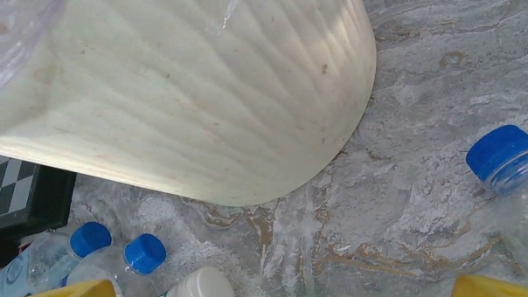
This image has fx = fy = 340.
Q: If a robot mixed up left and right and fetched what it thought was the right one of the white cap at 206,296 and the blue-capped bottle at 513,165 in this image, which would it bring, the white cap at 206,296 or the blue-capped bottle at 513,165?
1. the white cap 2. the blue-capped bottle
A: 1. the white cap
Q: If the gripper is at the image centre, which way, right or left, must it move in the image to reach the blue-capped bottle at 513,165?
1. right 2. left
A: 1. right
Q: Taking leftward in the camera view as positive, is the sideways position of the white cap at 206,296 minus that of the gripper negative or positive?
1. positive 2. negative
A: 1. positive
